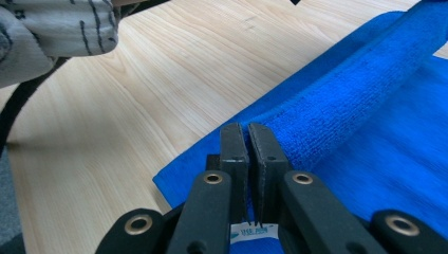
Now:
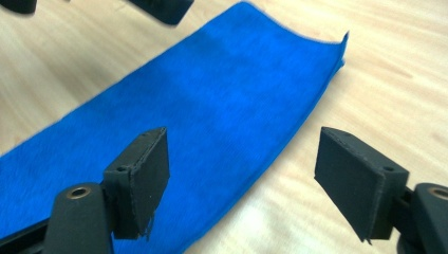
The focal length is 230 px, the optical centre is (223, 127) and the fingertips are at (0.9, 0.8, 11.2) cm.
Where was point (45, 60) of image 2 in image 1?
[194, 72]
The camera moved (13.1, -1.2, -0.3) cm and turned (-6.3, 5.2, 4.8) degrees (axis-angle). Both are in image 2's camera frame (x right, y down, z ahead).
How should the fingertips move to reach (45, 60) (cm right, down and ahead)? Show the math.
Match in image 1: (194, 72)
Lens distortion: small
With the camera's turn undone = (194, 72) rotated by (6.3, -5.2, -4.8) degrees = (165, 47)
Shift in x = 165 − 45 = 120 px
Pixels from centre = 165 − 223 = -58 px
Depth = (focal length × move right − pixels from centre × move ahead) / shift = (230 × 13.1 − (-58) × (-0.3)) / 120 = (3013 − 17.4) / 120 = 2995.6 / 120 = 25.0 cm
Right of the camera = (x − centre x) × depth / focal length = (45 − 223) × 25.0 / 230 = -19.3 cm
Down from the camera = (y − centre y) × depth / focal length = (60 − 127) × 25.0 / 230 = -7.3 cm
From the fingertips = (right, down, depth) − fingertips = (-19.3, -7.3, 25.0) − (0.9, 0.8, 11.2) = (-20.2, -8.1, 13.8) cm
Would the fingertips close on that exact spot? no
